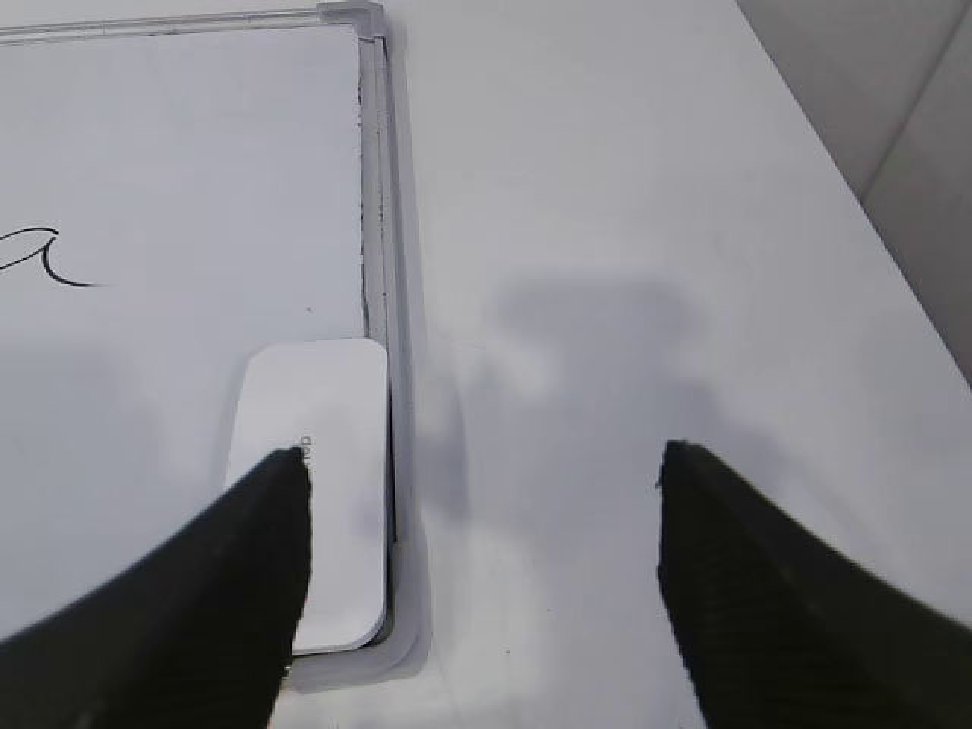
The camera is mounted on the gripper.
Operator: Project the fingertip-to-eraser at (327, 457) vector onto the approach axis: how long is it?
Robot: 0.148 m
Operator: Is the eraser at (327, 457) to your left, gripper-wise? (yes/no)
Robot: yes
